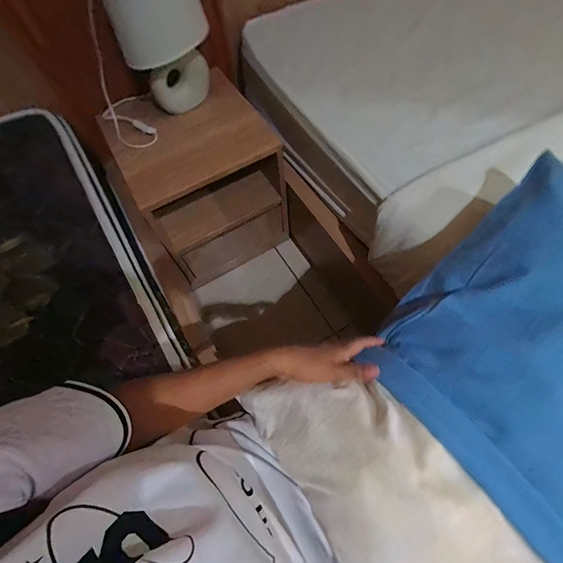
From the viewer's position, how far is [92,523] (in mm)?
185

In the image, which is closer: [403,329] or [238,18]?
[403,329]

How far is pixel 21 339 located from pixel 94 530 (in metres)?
0.528

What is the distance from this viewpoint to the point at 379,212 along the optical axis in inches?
25.66

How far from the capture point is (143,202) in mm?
799

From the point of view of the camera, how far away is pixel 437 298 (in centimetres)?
43.7

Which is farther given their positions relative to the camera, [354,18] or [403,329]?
[354,18]

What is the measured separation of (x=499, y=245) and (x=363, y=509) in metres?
0.380

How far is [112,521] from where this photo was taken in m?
0.194

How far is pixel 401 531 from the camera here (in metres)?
0.312

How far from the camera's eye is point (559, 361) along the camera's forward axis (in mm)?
353

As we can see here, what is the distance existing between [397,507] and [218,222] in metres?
0.841

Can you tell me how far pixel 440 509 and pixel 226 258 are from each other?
942mm

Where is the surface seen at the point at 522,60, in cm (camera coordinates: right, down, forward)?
(57.2, -52.5, 75.4)

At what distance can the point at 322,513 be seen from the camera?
1.169ft

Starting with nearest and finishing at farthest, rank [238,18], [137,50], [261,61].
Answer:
[137,50]
[261,61]
[238,18]

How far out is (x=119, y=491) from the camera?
20.6 cm

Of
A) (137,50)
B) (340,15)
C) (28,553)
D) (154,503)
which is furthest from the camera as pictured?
(340,15)

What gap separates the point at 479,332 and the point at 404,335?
0.086 m

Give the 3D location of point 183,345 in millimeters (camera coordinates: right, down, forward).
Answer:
(-200, 132, 651)

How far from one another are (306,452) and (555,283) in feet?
1.224

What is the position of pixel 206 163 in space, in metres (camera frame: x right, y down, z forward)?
(-0.192, -0.299, 0.808)

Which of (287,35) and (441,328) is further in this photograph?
(287,35)
